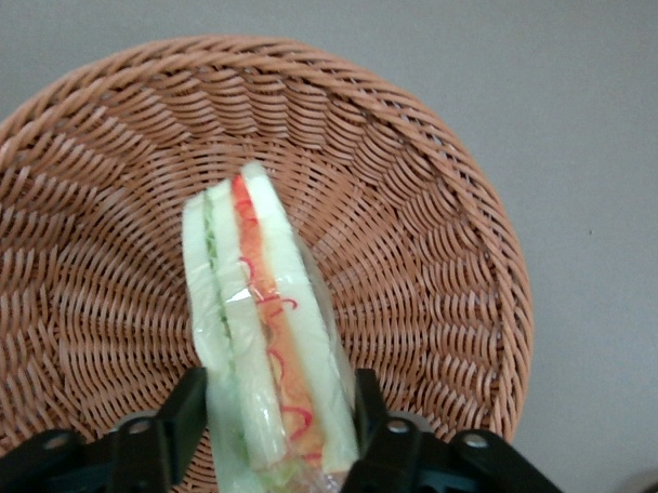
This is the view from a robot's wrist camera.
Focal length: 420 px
For the fingers to point straight at the sandwich near <268, 345>, how much horizontal and vertical travel is needed?

Left: 0.005 m / up: 0.020 m.

